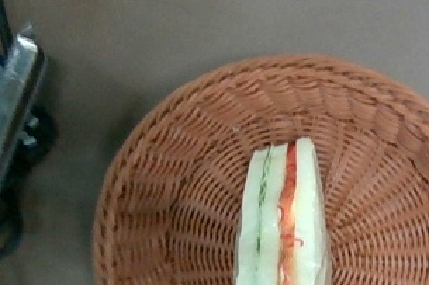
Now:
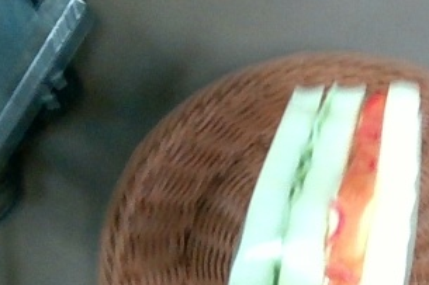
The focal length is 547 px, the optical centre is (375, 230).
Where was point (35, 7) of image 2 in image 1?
[4, 67]
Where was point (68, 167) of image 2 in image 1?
[56, 198]
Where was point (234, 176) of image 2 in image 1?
[198, 178]
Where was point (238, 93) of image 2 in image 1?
[182, 106]
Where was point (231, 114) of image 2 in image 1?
[182, 125]
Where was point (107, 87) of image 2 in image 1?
[77, 123]
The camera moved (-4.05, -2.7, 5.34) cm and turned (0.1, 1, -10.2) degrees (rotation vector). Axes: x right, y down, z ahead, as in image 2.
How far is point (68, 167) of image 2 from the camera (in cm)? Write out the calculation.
Match in image 1: (56, 198)
Lens distortion: small
With the camera's turn undone = (56, 198) rotated by (-0.1, -1, 10.2) degrees = (54, 141)
Shift in y = 141 - 167 = -26 px
Pixels from centre = 141 - 230 = -89 px
Depth = (focal length * move down - pixels from centre * move ahead) / shift = (547 * (-2.7) - (-89) * 5.34) / (-26) = (-1476.9 - (-475.26)) / (-26) = -1001.64 / (-26) = 38.5 cm
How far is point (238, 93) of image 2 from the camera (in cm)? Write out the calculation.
Match in image 1: (182, 106)
Lens distortion: small
With the camera's turn undone = (182, 106) rotated by (-0.1, -1, 10.2) degrees = (196, 73)
Shift in x = 196 - 238 = -42 px
Pixels from centre = 196 - 375 = -179 px
Depth = (focal length * move right - pixels from centre * move ahead) / shift = (547 * (-4.05) - (-179) * 5.34) / (-42) = (-2215.35 - (-955.86)) / (-42) = -1259.49 / (-42) = 30.0 cm
